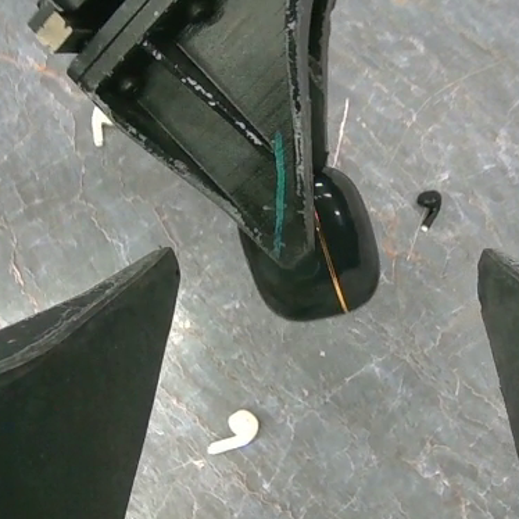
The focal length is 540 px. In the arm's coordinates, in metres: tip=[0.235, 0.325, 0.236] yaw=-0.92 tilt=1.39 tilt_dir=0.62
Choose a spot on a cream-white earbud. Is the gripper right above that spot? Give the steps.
Cream-white earbud: at (243, 421)
Where the gripper would land: (312, 301)
Offset right in the image ≈ -0.017 m
Offset up in the image ≈ -0.015 m
Image right, in the arm's axes = (cos(yaw), sin(yaw)) = (cos(-0.92), sin(-0.92)) = (0.606, -0.796)
Image up, in the arm's axes = (-sin(yaw), cos(yaw)) = (0.796, 0.606)
Move = offset right · image right + offset up · image up = -0.017 · (0.606, -0.796) + (-0.015) · (0.796, 0.606) = (-0.022, 0.004) m
Goal = tip + move = (0.235, 0.325) + (-0.022, 0.004) = (0.213, 0.329) m
Distance to move = √((-0.022)² + 0.004²) = 0.022 m
Lined up (within 0.02 m)? 0.022 ≥ 0.02, so no
